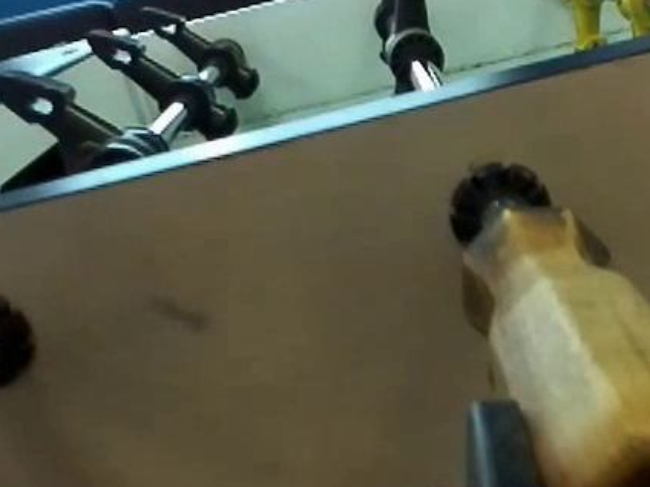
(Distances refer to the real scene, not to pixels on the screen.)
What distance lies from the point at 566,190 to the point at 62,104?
31.5 cm

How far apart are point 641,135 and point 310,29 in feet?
2.525

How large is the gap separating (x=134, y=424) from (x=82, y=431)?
0.049 feet

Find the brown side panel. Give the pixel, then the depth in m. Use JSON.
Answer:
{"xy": [241, 441], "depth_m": 0.329}

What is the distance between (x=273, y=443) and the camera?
1.081 ft

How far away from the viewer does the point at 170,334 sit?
321 mm

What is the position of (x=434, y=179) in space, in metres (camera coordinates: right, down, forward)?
(0.030, -0.017, 0.307)

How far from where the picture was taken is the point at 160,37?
102.4 cm

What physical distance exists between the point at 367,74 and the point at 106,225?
30.10 inches

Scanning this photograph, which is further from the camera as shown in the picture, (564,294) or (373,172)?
(373,172)

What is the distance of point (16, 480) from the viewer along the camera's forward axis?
33.3 centimetres

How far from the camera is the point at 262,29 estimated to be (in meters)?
1.050

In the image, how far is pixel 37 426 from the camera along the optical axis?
32.9 centimetres

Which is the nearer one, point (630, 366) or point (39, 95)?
point (630, 366)

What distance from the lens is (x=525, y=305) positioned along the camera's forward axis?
0.639ft

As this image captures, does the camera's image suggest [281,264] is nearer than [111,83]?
Yes

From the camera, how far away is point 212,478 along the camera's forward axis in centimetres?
33.2

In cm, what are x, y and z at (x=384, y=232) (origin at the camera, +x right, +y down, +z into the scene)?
(1.7, -0.3, 31.1)
